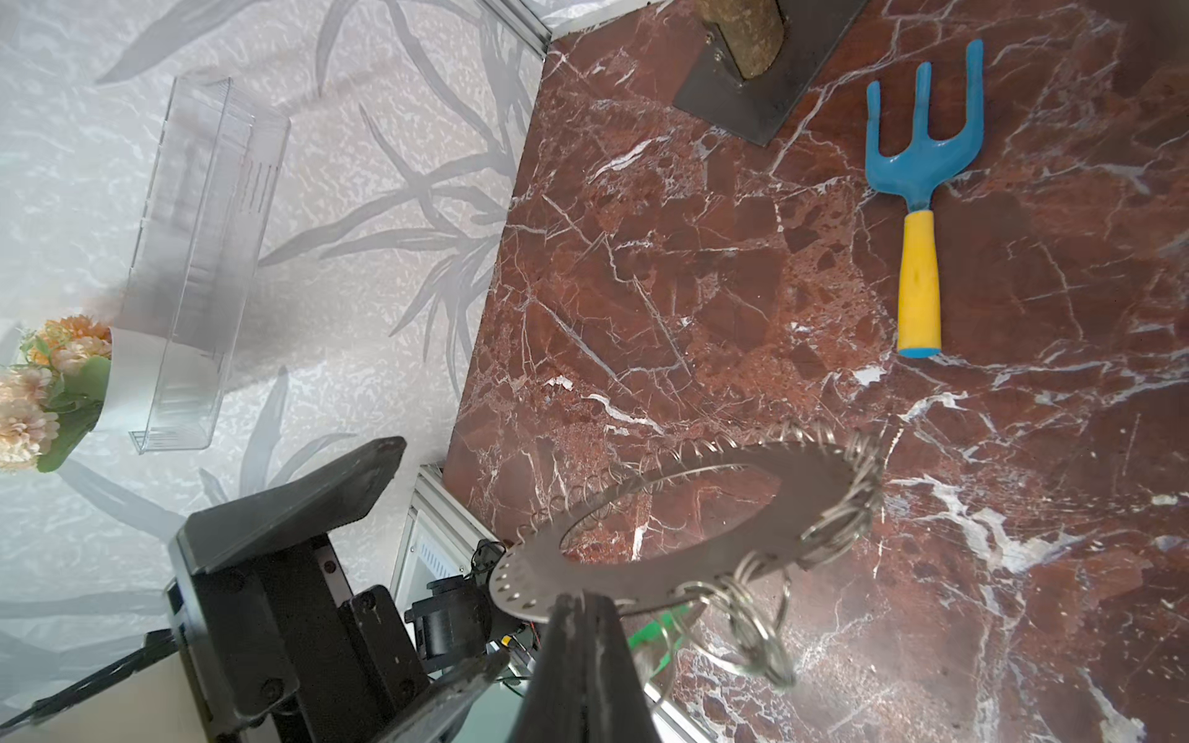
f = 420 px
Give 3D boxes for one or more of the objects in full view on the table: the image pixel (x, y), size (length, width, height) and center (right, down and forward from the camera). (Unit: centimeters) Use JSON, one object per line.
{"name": "blue and yellow garden fork", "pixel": [913, 174], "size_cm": [21.6, 7.0, 2.3], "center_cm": [25.0, -11.7, 32.9]}

